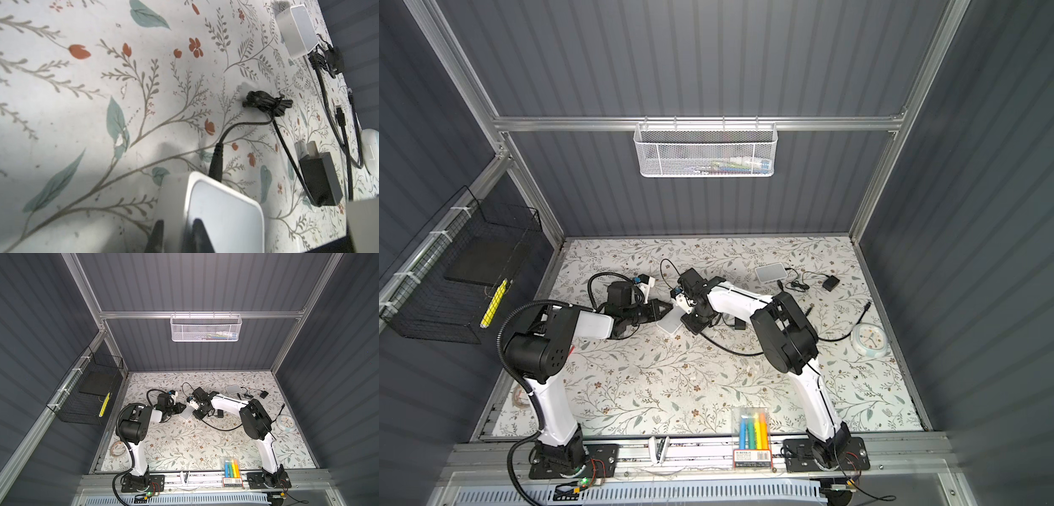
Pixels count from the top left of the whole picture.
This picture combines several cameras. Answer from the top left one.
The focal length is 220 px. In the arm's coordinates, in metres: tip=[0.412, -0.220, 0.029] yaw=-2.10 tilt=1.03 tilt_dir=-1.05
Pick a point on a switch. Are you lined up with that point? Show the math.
Switch: at (225, 217)
Where the gripper would land, going straight down: (175, 234)
Offset right in the image ≈ 0.032 m
Offset up in the image ≈ 0.005 m
Image right, in the arm's axes = (cos(yaw), sin(yaw)) = (cos(-2.10), sin(-2.10)) = (-0.505, -0.863)
Image up, in the arm's axes = (-sin(yaw), cos(yaw)) = (0.863, -0.505)
Move = offset right × image right + offset up × image up = 0.032 × (-0.505, -0.863) + 0.005 × (0.863, -0.505) = (-0.012, -0.030) m
Target = tip + move = (0.412, -0.220) + (-0.012, -0.030) = (0.400, -0.250) m
Distance to move = √((-0.012)² + (-0.030)²) = 0.032 m
Lined up (within 0.02 m)? 0.032 ≥ 0.02, so no
